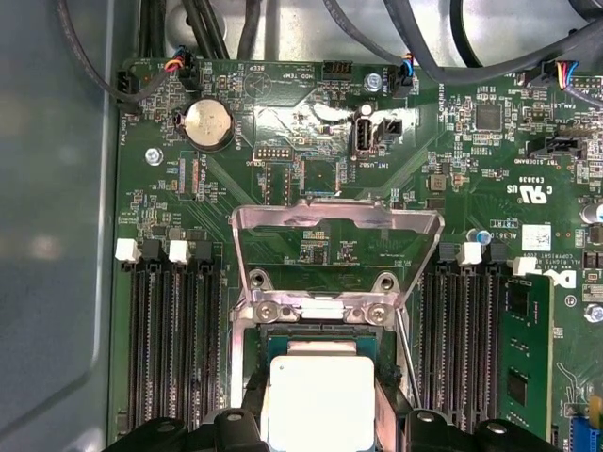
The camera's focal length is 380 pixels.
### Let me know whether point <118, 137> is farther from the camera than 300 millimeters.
no

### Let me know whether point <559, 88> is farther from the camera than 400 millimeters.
no

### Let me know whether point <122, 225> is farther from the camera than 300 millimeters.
no

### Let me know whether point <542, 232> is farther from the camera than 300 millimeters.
no

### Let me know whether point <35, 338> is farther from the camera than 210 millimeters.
no

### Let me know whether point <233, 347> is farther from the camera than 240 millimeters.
no

